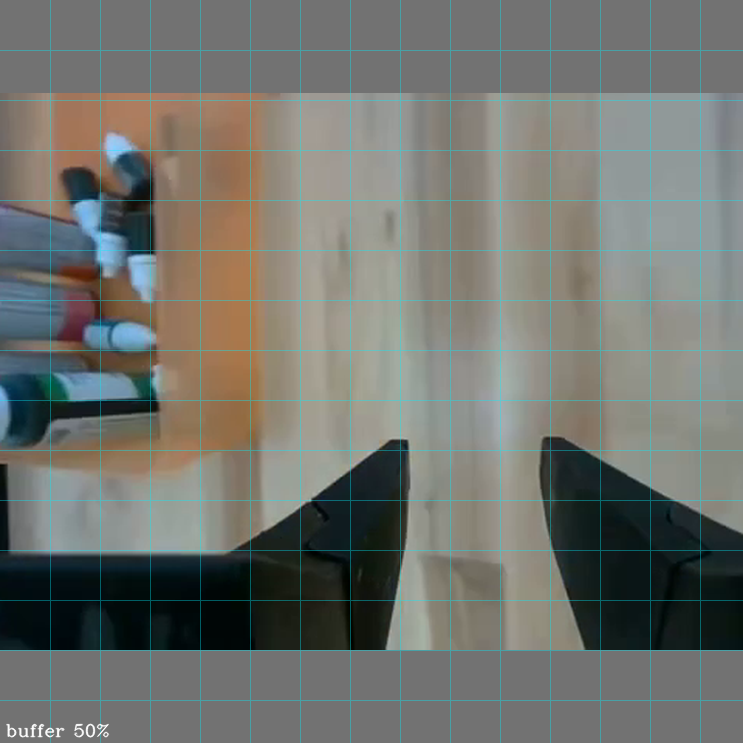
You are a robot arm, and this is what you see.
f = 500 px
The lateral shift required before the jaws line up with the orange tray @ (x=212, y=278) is 4.4 in to the left.
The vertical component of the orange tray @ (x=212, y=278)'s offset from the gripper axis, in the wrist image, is 0.8 in up.
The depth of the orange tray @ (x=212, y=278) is 9.1 in.
